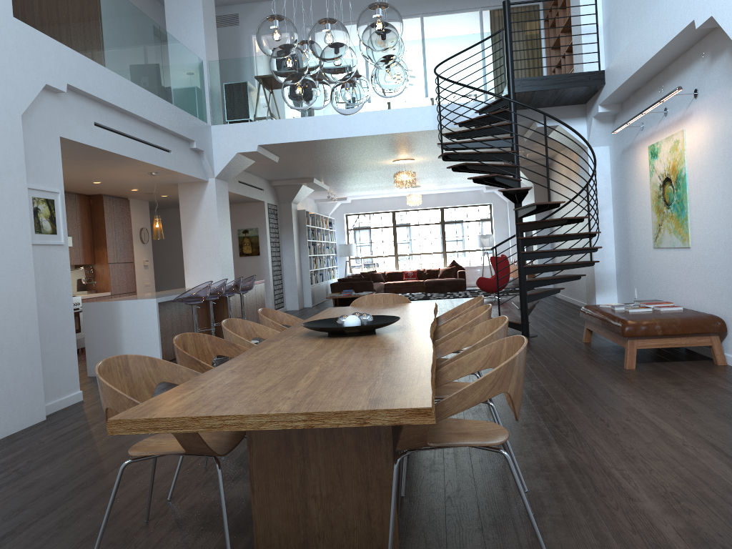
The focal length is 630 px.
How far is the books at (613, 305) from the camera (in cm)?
705.7
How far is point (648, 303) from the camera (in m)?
7.03
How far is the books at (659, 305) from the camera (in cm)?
673.6
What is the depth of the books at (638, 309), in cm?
646.5
